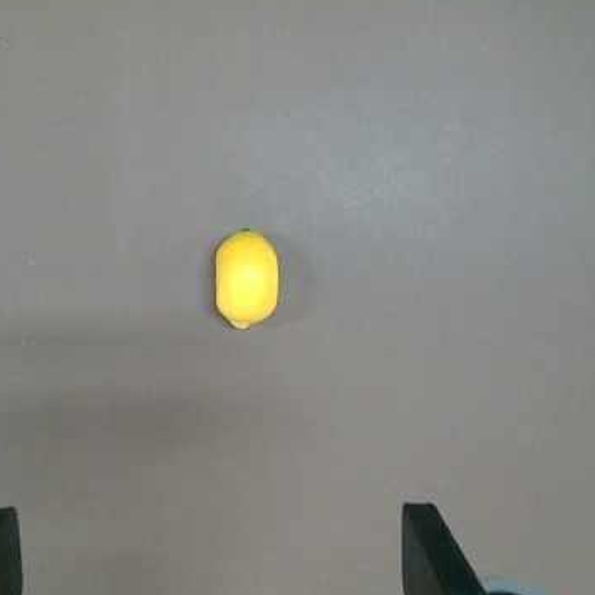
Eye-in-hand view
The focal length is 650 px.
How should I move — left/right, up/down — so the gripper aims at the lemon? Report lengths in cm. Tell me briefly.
Approximately 0.9 centimetres to the right and 2.5 centimetres up.
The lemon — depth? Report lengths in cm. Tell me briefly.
Close to 57.2 centimetres.
